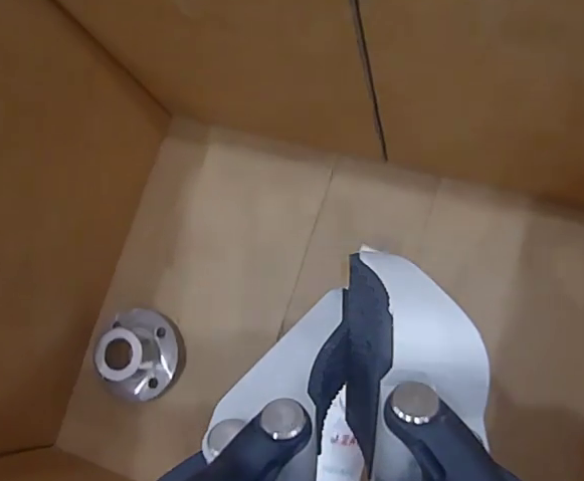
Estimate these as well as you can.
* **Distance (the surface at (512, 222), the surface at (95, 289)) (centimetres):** 25
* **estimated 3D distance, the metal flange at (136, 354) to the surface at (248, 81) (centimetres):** 16
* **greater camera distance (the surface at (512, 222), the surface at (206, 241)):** surface at (206, 241)
